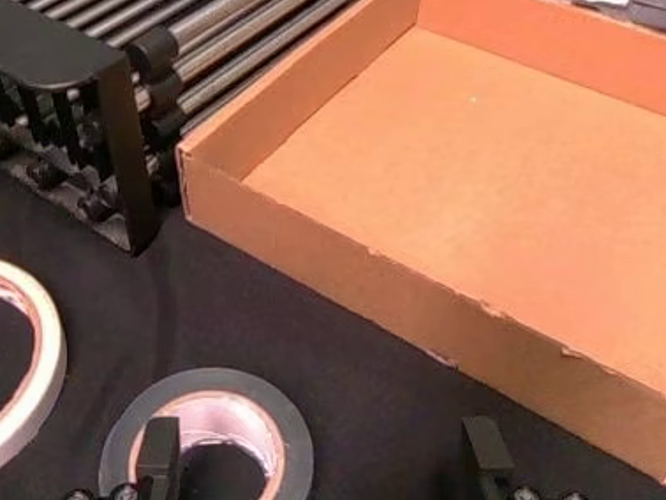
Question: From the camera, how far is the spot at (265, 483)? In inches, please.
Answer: Somewhere near 8.4 inches.

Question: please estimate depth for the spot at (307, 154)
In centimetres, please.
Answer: Somewhere near 31.9 centimetres.

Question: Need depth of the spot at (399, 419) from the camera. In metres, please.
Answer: Around 0.231 metres.

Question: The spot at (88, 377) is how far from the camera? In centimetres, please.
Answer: I'd estimate 23.5 centimetres.

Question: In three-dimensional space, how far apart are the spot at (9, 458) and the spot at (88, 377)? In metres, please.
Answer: Straight line: 0.036 metres.

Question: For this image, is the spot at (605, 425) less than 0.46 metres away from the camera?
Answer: yes

